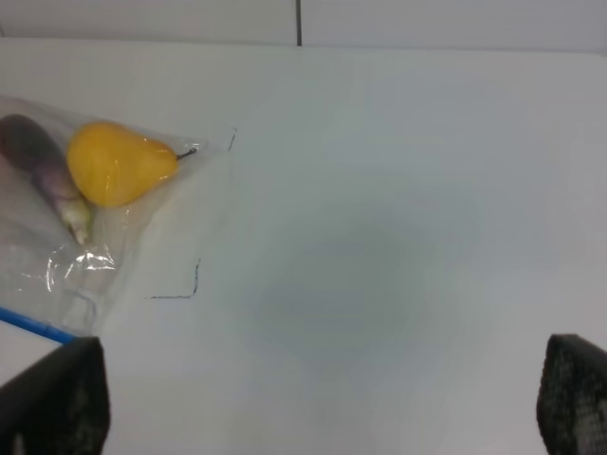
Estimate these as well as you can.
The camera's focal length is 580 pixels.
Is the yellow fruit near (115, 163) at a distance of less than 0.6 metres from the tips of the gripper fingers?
Yes.
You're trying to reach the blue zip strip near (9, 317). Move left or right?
Left, judging by the image.
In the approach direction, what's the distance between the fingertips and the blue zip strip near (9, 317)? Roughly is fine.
12 inches from the fingertips.
